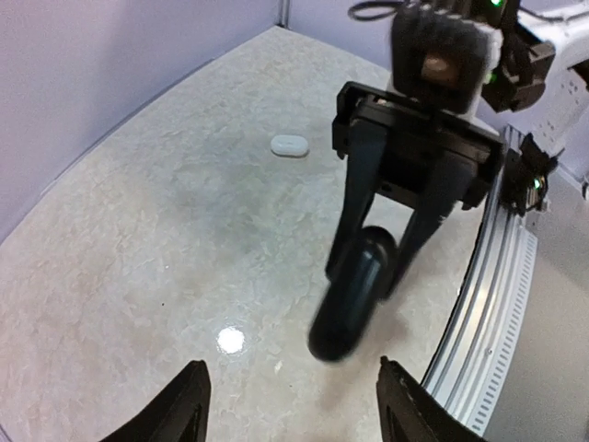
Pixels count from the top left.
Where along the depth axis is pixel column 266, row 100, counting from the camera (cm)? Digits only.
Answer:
63.1
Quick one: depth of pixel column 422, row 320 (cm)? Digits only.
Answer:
41.9
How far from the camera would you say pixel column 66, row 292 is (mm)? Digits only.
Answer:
390
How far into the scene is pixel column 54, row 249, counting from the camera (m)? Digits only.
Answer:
0.422
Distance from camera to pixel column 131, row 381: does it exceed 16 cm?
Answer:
yes
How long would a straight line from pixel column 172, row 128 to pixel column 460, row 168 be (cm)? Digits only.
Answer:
55.9
